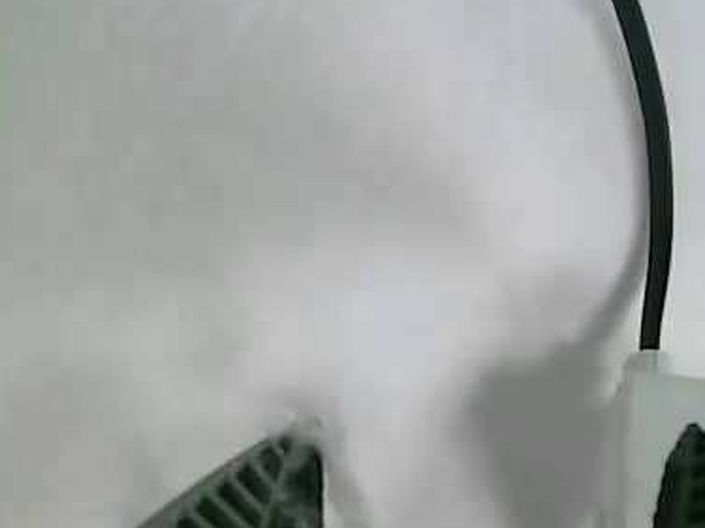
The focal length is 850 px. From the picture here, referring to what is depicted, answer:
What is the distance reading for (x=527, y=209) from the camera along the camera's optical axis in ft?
0.52

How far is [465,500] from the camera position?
15.7cm

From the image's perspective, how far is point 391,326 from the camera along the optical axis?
0.502 feet

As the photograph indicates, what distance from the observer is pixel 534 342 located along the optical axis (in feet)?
0.52

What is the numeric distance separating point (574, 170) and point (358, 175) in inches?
1.62

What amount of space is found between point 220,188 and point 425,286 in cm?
4.0

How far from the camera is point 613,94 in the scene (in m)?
0.16

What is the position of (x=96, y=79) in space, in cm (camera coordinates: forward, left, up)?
(14.2, 4.2, 3.0)

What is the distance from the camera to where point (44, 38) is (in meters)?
0.14

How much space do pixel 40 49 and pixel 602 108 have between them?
99 mm

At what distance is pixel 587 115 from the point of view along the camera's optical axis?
0.522 ft

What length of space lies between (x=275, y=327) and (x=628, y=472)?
0.06m

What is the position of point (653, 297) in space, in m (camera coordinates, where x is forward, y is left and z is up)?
(0.160, -0.056, -0.006)

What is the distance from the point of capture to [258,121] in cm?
14.7

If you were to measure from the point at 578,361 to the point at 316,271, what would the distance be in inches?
2.07

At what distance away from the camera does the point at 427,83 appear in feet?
0.50

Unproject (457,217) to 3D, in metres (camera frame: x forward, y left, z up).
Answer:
(0.155, -0.019, 0.009)
